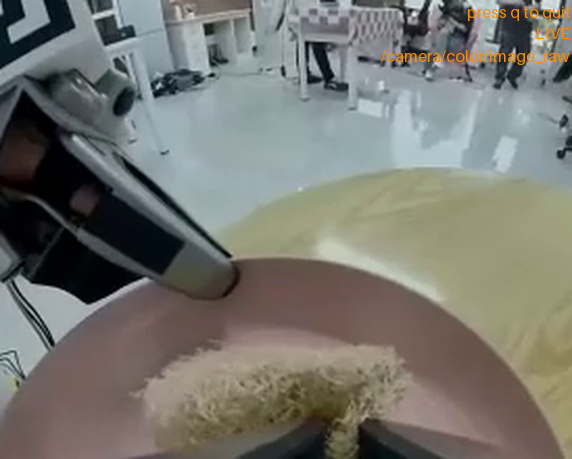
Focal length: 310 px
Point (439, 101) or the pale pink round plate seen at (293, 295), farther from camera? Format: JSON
{"result": "point (439, 101)"}
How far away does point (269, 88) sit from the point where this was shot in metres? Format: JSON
{"result_m": 3.28}
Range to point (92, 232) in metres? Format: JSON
{"result_m": 0.12}
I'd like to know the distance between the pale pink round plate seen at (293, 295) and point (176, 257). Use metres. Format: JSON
{"result_m": 0.06}
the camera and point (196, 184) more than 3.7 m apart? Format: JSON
{"result": false}
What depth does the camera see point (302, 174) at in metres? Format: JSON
{"result_m": 1.87}
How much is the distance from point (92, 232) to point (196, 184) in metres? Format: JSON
{"result_m": 1.86}
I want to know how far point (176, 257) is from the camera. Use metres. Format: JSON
{"result_m": 0.14}
